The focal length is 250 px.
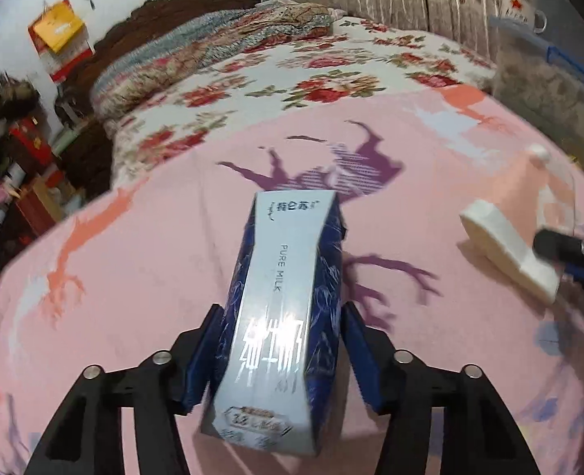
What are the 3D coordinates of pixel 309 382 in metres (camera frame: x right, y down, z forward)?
(0.006, 0.046, 0.070)

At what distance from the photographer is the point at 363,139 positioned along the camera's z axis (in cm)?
25.1

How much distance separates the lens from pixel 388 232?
0.169m

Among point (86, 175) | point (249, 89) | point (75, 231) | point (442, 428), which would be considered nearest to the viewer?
point (442, 428)

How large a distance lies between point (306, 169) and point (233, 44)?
120.1 centimetres

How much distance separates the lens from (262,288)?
9.7 centimetres

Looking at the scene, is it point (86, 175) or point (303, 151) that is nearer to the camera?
point (303, 151)

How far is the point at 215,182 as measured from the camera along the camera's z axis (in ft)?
0.798

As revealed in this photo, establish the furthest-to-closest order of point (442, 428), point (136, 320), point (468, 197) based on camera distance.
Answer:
1. point (468, 197)
2. point (136, 320)
3. point (442, 428)

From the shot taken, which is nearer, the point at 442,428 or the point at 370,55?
the point at 442,428

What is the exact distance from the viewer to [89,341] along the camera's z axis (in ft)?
0.488

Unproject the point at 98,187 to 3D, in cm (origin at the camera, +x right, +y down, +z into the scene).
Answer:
(-129.5, -35.8, 131.0)

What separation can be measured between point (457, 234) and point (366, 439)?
14.9 cm

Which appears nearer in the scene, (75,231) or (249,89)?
(75,231)

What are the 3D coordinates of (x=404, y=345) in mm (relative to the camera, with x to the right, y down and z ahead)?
(63, 59, 121)

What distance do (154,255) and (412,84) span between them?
63.4cm

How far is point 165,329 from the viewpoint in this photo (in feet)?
0.489

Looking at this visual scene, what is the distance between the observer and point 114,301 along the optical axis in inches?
6.71

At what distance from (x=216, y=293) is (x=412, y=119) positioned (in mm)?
302

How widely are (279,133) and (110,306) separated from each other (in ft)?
0.851

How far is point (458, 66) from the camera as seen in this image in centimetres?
59.5

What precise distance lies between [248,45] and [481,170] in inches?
49.05

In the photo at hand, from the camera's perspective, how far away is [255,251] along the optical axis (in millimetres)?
111
